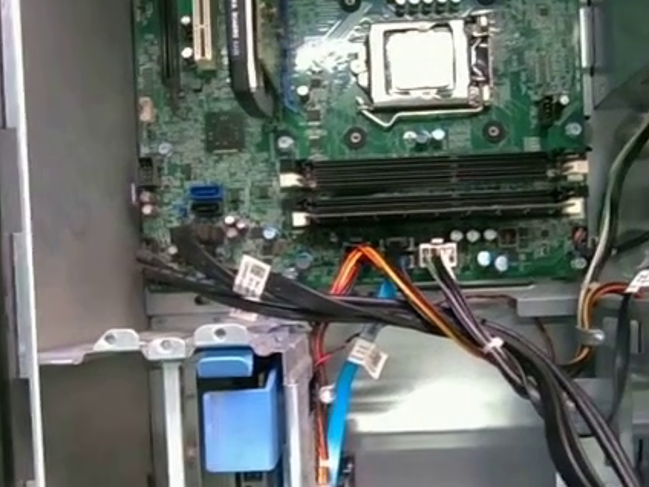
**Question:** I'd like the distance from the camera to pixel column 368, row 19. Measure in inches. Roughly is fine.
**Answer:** About 13 in.

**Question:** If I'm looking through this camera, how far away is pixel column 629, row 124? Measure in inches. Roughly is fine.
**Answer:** It's 13 in away.

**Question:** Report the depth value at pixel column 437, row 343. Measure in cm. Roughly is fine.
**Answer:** About 34 cm from the camera.

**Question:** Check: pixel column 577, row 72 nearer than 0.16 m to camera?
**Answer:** No

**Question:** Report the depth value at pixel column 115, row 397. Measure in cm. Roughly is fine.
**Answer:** 30 cm, roughly.

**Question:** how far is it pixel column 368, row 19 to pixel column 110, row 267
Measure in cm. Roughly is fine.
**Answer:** Straight line: 19 cm.

